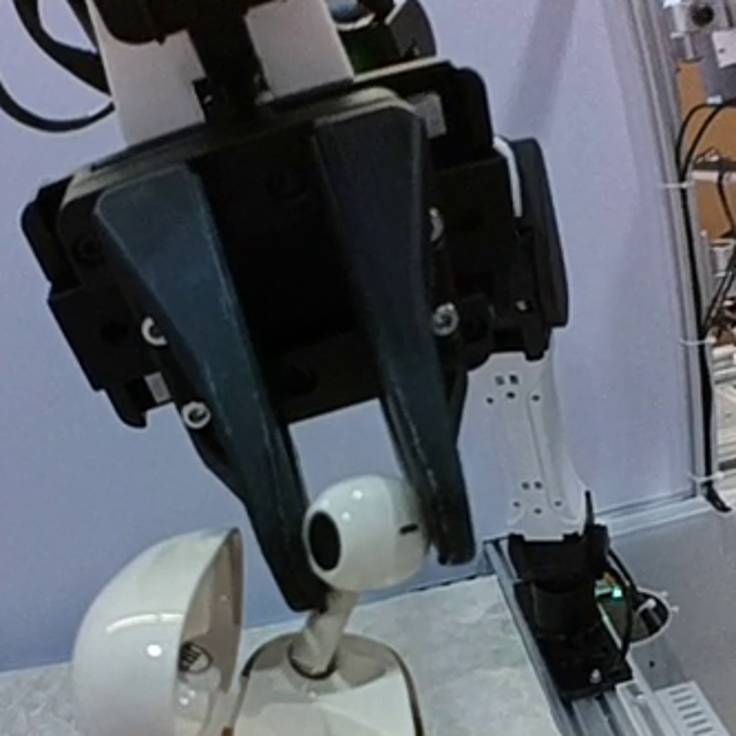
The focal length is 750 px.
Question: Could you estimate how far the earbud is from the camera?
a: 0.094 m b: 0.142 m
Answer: a

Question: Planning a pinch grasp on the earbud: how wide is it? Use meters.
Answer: 0.015 m

